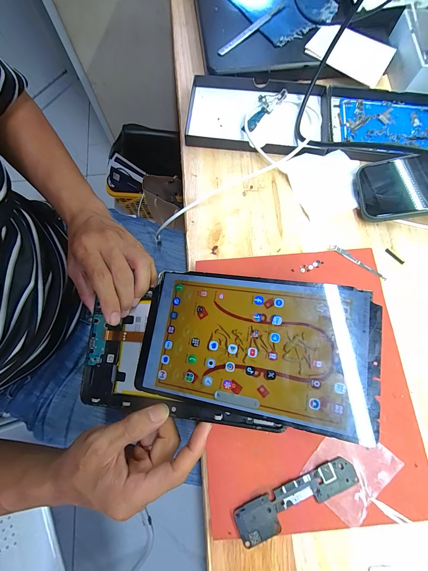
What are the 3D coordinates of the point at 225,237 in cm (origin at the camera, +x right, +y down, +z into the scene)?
(1.4, -5.5, 28.3)

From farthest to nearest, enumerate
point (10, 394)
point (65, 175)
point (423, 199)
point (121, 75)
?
1. point (121, 75)
2. point (10, 394)
3. point (65, 175)
4. point (423, 199)

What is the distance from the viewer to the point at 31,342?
1.009 ft

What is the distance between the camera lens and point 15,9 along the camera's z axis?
43.71 inches

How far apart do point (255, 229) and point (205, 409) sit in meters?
0.196

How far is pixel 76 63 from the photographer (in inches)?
30.79

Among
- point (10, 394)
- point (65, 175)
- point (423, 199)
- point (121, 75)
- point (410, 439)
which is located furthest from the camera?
point (121, 75)

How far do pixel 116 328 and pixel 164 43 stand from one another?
0.879 meters

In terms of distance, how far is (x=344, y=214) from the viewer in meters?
0.292

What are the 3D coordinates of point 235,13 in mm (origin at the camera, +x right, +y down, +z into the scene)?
(32, -401, 363)

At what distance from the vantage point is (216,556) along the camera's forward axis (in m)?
0.206

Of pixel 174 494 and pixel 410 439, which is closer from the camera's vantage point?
pixel 410 439

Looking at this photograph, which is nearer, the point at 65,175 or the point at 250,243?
the point at 250,243

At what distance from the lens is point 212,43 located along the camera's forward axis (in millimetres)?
345

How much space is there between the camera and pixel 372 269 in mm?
265

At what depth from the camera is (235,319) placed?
228mm

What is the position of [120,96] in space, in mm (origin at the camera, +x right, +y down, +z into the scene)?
(-315, -638, 830)

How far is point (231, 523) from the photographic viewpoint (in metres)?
0.206

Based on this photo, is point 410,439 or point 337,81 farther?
point 337,81

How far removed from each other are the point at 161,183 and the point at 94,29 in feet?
1.399

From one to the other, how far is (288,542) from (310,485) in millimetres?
51

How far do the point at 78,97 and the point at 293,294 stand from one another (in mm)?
1823

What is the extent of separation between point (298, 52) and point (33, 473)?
57.9 cm
